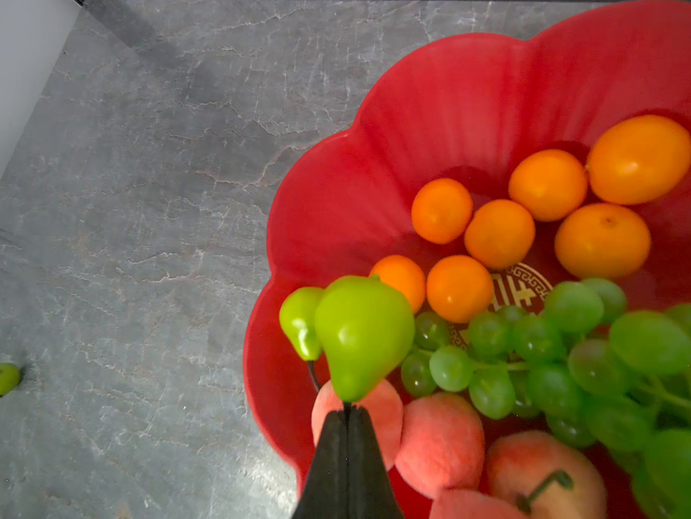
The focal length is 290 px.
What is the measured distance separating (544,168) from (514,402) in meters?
0.100

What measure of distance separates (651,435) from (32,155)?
658 millimetres

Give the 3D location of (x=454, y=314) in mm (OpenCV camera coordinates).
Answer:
(54, 25, 143)

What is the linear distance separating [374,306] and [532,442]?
0.098m

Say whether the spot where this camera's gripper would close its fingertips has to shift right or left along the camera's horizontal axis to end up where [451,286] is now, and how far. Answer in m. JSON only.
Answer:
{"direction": "right", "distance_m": 0.054}

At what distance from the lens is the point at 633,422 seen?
9.9 cm

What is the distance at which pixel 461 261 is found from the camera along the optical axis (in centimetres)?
14.6

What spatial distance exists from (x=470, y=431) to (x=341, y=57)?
25.5 centimetres

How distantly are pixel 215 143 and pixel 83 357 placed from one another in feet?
0.761

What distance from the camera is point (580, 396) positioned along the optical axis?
110mm

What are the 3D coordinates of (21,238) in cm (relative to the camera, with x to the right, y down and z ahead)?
(-41.9, -2.5, 37.4)

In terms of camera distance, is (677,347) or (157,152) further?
(157,152)

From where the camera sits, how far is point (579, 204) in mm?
135

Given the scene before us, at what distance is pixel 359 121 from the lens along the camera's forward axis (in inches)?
6.21

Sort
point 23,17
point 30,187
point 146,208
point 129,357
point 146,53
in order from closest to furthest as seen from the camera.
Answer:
1. point 129,357
2. point 146,208
3. point 146,53
4. point 30,187
5. point 23,17

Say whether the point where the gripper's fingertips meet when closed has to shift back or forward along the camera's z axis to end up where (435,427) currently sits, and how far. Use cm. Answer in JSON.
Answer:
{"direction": "forward", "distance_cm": 3.0}

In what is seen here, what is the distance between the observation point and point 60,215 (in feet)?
1.147

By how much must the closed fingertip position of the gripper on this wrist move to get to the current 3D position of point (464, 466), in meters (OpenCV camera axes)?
(0.049, 0.028, 0.022)

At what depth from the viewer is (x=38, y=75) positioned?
465mm

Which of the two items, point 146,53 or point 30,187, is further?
point 30,187

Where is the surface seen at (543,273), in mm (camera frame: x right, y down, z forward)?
(104, 7, 153)

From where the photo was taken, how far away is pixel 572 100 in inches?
5.37

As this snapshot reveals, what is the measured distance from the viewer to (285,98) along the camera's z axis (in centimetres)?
25.0

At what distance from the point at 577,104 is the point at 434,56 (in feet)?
0.232

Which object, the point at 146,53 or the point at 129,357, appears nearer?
the point at 129,357

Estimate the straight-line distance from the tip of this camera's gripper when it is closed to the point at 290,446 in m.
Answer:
0.060

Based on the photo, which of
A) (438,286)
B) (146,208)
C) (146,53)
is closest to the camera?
(438,286)
